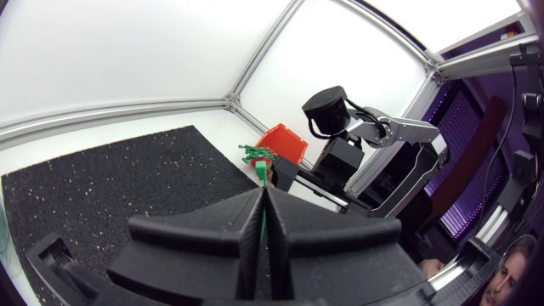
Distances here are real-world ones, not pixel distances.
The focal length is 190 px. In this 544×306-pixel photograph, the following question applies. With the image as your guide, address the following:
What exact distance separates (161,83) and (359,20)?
84.1 cm

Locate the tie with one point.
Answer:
(263, 173)

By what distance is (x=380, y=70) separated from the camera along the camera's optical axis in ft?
2.25

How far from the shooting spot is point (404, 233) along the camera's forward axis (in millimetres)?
1059

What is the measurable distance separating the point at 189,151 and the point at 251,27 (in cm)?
54.9

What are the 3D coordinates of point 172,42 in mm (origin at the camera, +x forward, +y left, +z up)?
(451, 259, 270)

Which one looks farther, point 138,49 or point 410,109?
point 410,109

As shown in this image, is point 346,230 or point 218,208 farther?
point 218,208

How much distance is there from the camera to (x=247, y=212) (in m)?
0.06

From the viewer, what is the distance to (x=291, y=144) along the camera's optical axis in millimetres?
765

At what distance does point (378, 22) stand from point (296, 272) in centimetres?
93.1

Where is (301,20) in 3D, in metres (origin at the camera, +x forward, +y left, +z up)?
(0.765, -0.173, 0.549)

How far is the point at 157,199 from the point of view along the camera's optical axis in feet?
1.03

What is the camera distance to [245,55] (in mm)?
810

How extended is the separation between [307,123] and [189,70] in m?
0.55

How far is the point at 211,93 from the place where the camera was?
0.81 meters

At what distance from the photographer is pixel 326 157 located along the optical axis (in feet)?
0.75

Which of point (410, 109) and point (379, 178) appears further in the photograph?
point (379, 178)
